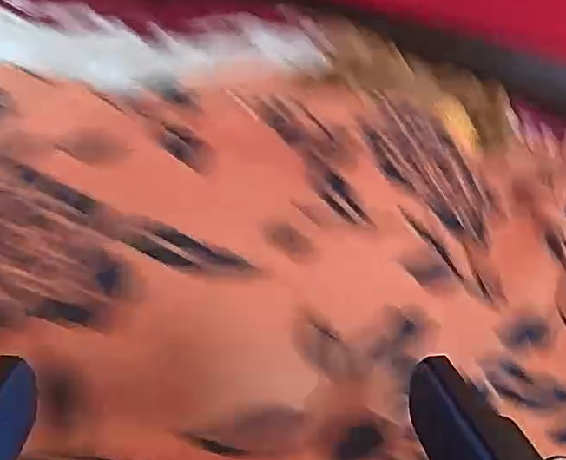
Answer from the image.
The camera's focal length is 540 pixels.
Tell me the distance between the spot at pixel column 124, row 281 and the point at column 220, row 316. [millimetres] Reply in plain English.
The distance is about 29 millimeters.
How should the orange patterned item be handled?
It is too blurred to identify, so get a steadier view first and then approach it slowly and grip gently.
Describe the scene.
A blurry close-up shows an orange surface covered in dark, streaky marks, with two dark gripper fingertips at the bottom. Along the top are a whitish area, a brown patch with a bit of yellow, and a red area with a dark band.
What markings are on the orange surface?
It has scattered dark blotches and streaky, line-like marks.
